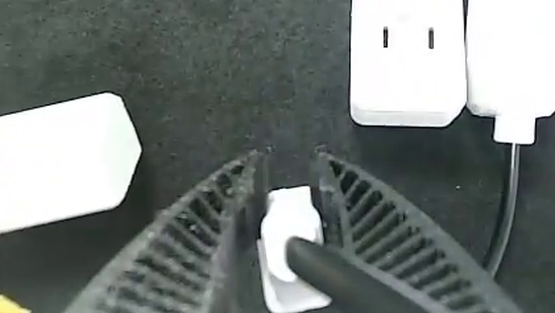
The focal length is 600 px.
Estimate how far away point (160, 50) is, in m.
0.177
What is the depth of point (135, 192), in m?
0.168
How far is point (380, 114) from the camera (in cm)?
15.4
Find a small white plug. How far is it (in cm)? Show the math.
Pixel: (409, 48)
Opposite edges: (351, 24), (463, 24)
Size in pixels = 463 − 351 = 112 px
Real size ≈ 2.9 cm
Distance from the camera = focal length × real size / size in pixels = 600 × 2.9 / 112 = 15.5 cm
